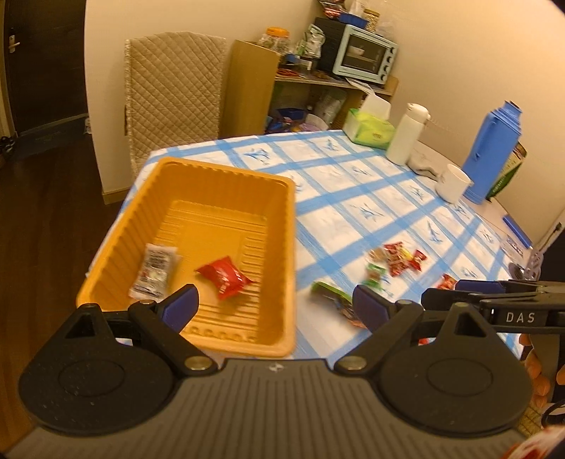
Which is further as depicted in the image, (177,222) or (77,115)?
(77,115)

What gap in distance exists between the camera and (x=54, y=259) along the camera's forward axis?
100.2cm

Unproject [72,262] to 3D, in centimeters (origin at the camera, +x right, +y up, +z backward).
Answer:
(-103.0, -20.0, -102.9)

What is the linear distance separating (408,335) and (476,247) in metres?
0.62

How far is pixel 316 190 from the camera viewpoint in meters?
0.51

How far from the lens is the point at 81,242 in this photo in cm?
112.5

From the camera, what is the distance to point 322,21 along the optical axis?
3.603ft

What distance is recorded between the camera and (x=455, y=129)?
1124mm

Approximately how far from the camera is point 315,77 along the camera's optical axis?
3.651ft

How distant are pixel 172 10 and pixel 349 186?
3.602ft

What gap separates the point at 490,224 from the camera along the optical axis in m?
0.61

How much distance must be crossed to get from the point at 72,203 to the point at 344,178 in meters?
1.60

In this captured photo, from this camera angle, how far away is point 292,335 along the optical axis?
0.746 ft

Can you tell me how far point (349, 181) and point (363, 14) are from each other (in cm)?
121.5

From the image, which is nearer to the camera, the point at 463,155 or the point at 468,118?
the point at 468,118

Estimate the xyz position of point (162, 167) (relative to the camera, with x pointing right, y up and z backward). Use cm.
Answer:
(-17.1, 8.5, -36.7)

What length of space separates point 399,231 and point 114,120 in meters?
1.30

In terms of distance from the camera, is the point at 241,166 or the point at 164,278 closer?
the point at 164,278

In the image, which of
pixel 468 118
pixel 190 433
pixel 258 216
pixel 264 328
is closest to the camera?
pixel 190 433

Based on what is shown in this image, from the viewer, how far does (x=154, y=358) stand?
0.06 metres

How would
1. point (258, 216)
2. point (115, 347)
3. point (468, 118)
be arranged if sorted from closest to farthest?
point (115, 347)
point (258, 216)
point (468, 118)

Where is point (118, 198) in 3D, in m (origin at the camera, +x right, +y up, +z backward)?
(-0.937, 0.149, -1.361)

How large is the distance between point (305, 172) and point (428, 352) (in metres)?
0.52
